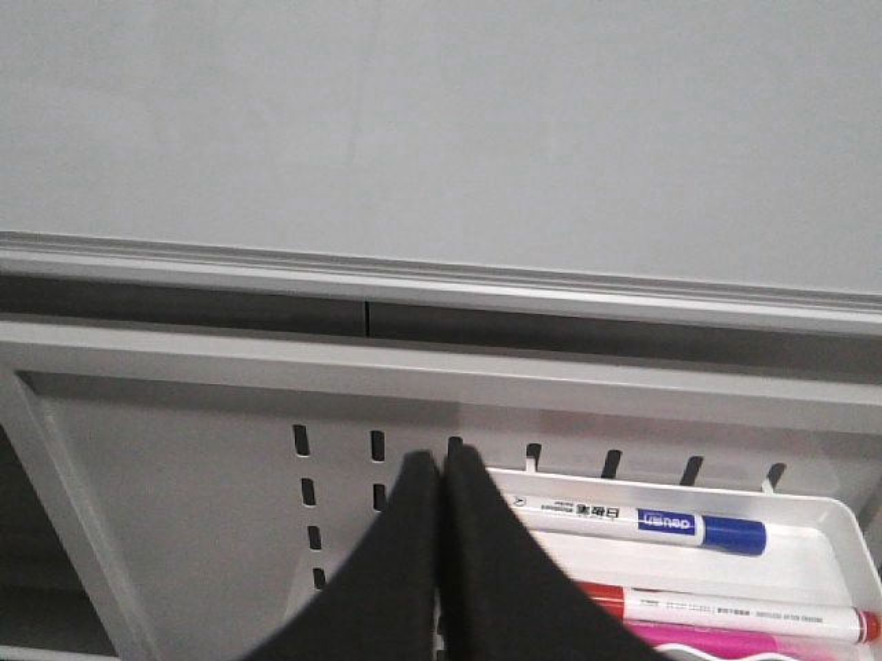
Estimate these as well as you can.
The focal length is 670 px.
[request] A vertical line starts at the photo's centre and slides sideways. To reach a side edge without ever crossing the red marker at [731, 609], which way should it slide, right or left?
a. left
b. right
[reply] a
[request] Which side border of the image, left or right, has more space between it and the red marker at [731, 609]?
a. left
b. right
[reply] a
